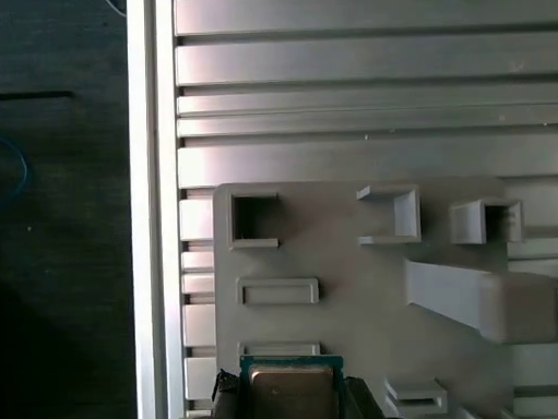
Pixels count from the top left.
Which one is more in the foreground, the spot at x=2, y=127 or the spot at x=279, y=262? The spot at x=279, y=262
what depth is the spot at x=414, y=81 at 33.7 centimetres
How far apart are the spot at x=403, y=372 and the spot at x=250, y=174 in real space, point to point? 18.5 centimetres
